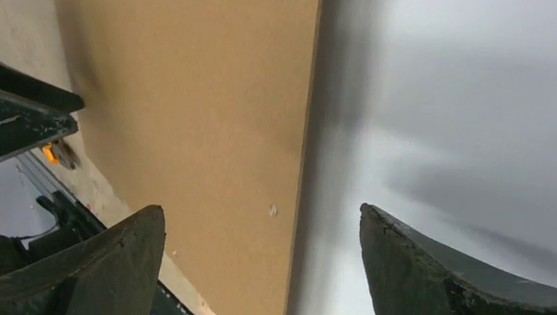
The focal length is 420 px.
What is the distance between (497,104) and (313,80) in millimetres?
65

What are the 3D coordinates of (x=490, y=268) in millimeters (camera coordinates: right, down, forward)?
(44, 23, 90)

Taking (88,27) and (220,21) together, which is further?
(88,27)

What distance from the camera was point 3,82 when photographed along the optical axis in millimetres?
336

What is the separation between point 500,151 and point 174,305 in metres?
0.346

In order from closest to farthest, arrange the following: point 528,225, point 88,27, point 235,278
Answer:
point 528,225 < point 235,278 < point 88,27

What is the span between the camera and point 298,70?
16.4 cm

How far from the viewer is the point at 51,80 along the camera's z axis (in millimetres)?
432

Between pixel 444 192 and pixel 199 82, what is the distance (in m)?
0.132

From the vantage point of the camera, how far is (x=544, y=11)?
0.375 feet

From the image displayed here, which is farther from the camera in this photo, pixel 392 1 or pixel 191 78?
pixel 191 78

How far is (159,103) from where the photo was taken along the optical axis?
262mm

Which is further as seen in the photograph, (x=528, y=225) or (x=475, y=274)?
(x=528, y=225)

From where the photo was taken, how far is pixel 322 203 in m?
0.203

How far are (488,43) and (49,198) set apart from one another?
658 mm

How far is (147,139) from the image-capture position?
0.971ft

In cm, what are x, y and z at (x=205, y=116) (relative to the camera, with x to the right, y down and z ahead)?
(-4.0, -2.2, 22.7)

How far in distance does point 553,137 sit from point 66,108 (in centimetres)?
35.7

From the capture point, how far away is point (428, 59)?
0.464ft

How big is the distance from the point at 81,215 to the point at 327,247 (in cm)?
40.9

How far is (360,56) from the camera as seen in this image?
160mm

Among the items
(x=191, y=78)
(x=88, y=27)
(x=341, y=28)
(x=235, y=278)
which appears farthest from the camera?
(x=88, y=27)

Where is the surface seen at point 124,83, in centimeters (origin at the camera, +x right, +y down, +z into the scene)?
(-11.1, -5.4, 29.4)
